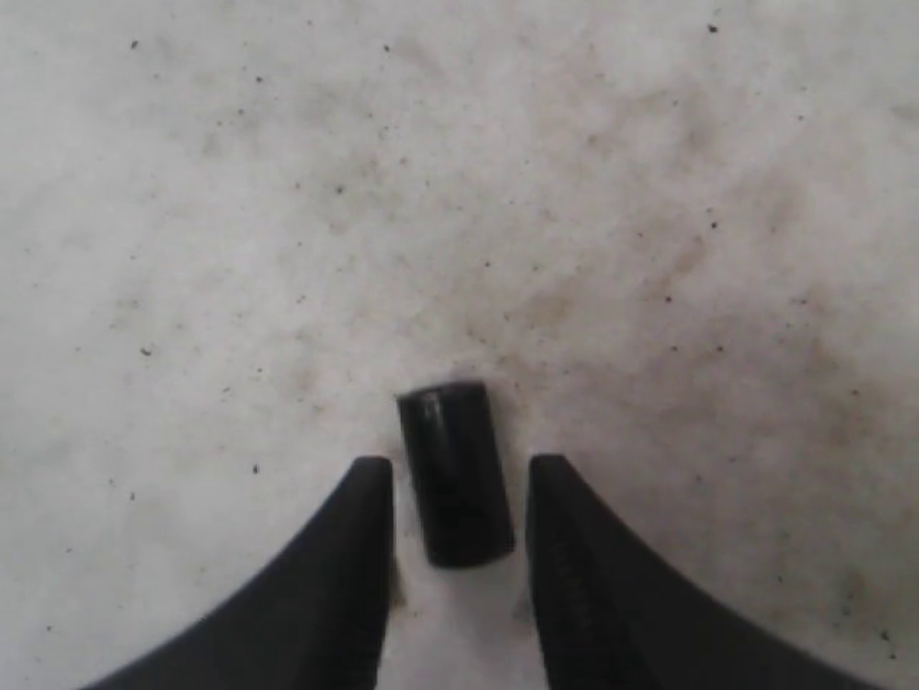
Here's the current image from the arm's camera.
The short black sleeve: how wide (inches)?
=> 0.7 inches
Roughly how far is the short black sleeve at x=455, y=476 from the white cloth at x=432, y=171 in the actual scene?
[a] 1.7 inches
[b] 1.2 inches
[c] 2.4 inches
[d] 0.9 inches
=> [c]
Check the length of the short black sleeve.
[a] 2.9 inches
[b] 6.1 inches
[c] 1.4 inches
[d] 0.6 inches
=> [c]
